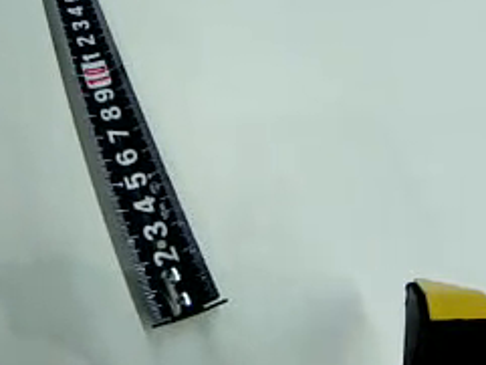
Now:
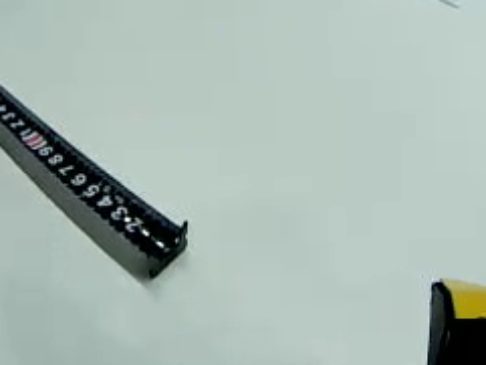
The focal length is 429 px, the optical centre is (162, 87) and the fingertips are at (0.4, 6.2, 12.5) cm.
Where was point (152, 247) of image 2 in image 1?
[171, 304]
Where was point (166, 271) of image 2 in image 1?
[183, 328]
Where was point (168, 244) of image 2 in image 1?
[193, 299]
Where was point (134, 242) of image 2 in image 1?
[152, 285]
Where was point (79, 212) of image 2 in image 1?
[107, 207]
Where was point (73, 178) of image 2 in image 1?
[120, 152]
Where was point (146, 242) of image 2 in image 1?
[166, 294]
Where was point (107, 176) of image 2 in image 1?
[162, 169]
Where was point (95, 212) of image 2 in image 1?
[124, 219]
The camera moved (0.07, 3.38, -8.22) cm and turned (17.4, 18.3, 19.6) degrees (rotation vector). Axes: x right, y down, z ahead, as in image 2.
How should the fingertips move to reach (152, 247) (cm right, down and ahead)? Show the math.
Match in image 1: (171, 304)
Lens distortion: large, but it mostly cancels out here
Corrected for the turn = (171, 304) rotated by (-17.4, -18.3, -19.6) degrees = (137, 514)
Shift in y = 514 - 247 = 267 px
Pixels from centre = 514 - 87 = 427 px
Depth = (focal length * move down - pixels from centre * move ahead) / shift = (429 * 3.38 - 427 * (-8.22)) / 267 = (1450.02 - (-3509.94)) / 267 = 4959.96 / 267 = 18.6 cm
Right of the camera ≈ -0.5 cm
Down from the camera ≈ 7.3 cm
From the fingertips = (right, down, depth) - fingertips = (-0.5, 7.3, 18.6) - (0.4, 6.2, 12.5) = (-0.9, 1.1, 6.1) cm
Is that point where the fingertips would close? no
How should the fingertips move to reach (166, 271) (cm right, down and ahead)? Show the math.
Match in image 1: (183, 328)
Lens distortion: large, but it mostly cancels out here
Corrected for the turn = (183, 328) rotated by (-17.4, -18.3, -19.6) degrees = (162, 539)
Shift in y = 539 - 271 = 268 px
Pixels from centre = 539 - 87 = 452 px
Depth = (focal length * move down - pixels from centre * move ahead) / shift = (429 * 3.38 - 452 * (-8.22)) / 268 = (1450.02 - (-3715.44)) / 268 = 5165.46 / 268 = 19.3 cm
Right of the camera ≈ 0.2 cm
Down from the camera ≈ 8.8 cm
From the fingertips = (right, down, depth) - fingertips = (0.2, 8.8, 19.3) - (0.4, 6.2, 12.5) = (-0.2, 2.6, 6.8) cm
Is that point where the fingertips would close? no
